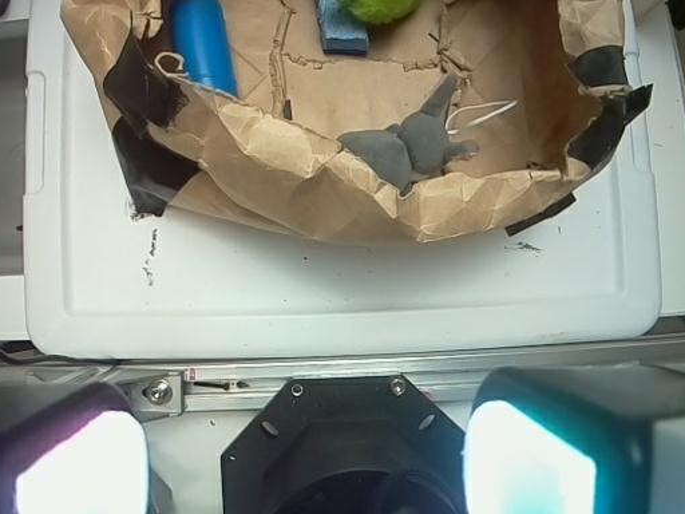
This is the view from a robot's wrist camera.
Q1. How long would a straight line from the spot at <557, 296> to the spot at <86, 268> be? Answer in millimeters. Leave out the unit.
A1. 299

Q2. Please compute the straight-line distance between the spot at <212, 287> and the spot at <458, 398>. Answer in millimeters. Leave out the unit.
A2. 167

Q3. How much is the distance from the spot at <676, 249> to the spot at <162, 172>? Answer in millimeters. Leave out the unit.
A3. 329

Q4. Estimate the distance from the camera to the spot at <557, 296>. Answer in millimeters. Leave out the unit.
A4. 290

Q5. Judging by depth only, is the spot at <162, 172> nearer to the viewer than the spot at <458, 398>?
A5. yes

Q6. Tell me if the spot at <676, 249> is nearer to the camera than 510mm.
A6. yes

